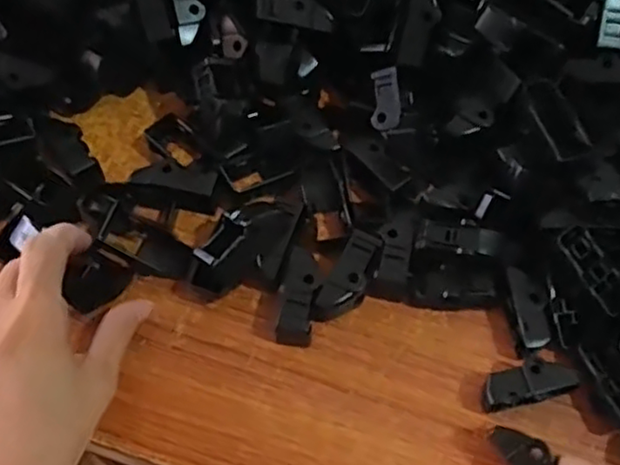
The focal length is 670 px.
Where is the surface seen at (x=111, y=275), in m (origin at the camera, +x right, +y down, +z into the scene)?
(-0.101, 0.022, 0.343)

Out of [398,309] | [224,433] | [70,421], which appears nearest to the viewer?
[70,421]

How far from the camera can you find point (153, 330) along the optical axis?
345mm

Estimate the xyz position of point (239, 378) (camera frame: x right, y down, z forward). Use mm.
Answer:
(-35, 73, 338)

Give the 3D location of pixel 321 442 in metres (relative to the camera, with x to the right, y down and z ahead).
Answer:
(0.006, 0.100, 0.320)

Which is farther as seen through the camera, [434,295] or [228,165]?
[228,165]

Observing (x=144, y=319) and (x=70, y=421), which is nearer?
(x=70, y=421)

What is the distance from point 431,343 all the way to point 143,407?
14.7cm

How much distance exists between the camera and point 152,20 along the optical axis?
14.94 inches

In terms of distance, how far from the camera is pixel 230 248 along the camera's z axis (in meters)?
0.334

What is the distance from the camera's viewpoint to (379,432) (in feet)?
1.063

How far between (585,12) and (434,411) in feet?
0.751

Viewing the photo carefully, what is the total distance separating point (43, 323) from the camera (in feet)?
0.893

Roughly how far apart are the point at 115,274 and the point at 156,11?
0.149m

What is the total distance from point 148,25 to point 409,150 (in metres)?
0.164

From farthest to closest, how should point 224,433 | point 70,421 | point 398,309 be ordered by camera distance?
1. point 398,309
2. point 224,433
3. point 70,421

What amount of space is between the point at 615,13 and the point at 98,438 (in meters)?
0.344

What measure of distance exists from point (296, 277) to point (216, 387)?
68mm

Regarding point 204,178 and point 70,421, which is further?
point 204,178

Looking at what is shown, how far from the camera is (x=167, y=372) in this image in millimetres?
336

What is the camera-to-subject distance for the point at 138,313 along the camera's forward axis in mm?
331

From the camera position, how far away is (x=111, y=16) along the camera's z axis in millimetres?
378

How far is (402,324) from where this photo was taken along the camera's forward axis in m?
0.353
